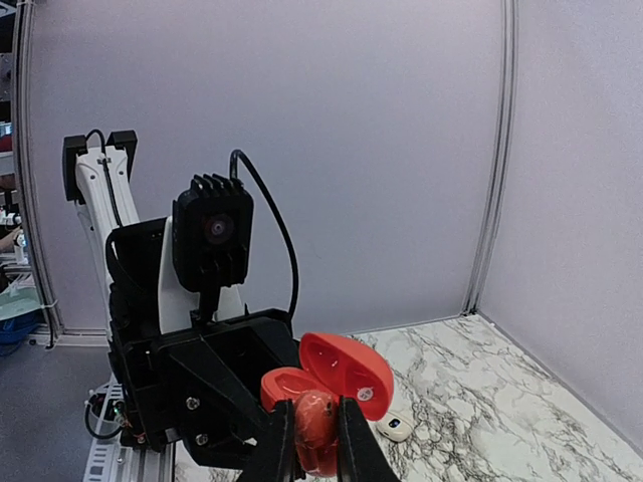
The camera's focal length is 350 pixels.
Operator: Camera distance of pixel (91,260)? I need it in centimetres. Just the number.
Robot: 59.0
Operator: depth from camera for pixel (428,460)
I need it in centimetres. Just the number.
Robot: 40.6
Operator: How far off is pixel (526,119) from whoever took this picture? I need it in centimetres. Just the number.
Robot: 67.0
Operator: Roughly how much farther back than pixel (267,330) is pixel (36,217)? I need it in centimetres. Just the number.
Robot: 35.2
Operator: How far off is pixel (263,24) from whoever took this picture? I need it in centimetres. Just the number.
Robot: 54.3
